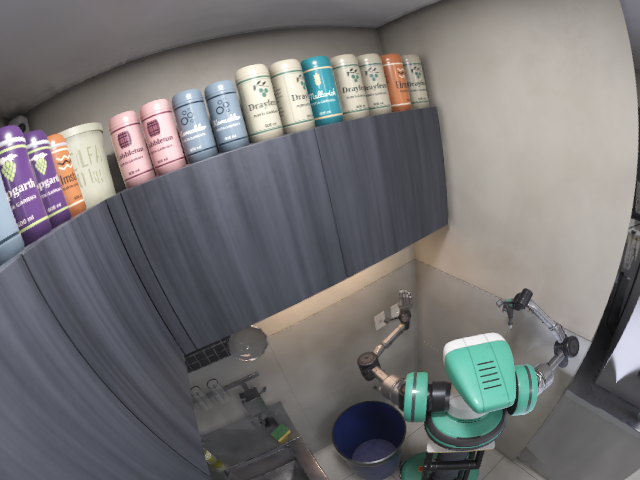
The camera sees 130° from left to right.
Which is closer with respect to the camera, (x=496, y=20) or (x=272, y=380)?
(x=496, y=20)

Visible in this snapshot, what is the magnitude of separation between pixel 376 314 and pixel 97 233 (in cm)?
154.1

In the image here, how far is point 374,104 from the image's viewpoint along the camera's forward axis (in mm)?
1005

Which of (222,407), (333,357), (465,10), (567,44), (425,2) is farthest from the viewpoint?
(333,357)

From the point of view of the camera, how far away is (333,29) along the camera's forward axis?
42.53 inches

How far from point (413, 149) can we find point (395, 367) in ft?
5.40

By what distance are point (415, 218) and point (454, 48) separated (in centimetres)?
77.7

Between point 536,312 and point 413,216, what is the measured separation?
671 mm

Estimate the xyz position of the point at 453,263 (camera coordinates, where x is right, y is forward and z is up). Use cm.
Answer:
(73.3, 142.4, -12.9)

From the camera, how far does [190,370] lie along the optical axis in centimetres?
118.0

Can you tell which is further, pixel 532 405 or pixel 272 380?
pixel 272 380

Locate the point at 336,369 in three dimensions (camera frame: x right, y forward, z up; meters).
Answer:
(0.105, 1.666, -0.827)

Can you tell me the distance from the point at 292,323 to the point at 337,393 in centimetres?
75.9

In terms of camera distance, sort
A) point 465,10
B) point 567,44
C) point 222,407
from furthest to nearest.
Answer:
point 222,407 > point 465,10 > point 567,44

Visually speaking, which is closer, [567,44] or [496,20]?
[567,44]

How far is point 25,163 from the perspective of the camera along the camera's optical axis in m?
0.28

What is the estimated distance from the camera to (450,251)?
4.644ft

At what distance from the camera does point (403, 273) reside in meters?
1.70

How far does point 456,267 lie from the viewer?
1413mm

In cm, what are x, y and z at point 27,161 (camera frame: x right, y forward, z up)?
(-51.9, 28.9, 13.9)

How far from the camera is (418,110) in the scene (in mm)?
1049

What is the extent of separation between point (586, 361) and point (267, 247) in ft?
5.62

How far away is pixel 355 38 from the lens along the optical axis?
1.14 metres
